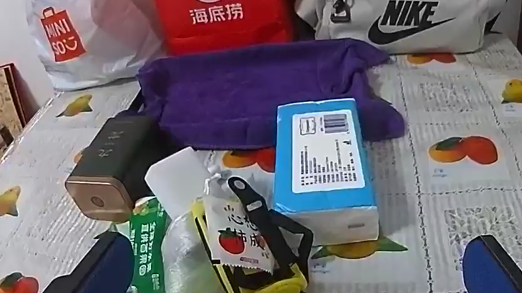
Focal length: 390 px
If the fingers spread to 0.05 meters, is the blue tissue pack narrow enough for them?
nope
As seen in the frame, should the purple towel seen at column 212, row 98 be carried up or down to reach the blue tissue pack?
down
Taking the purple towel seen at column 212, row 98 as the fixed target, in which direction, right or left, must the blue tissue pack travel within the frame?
left
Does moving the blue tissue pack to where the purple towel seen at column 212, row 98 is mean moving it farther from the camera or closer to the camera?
farther
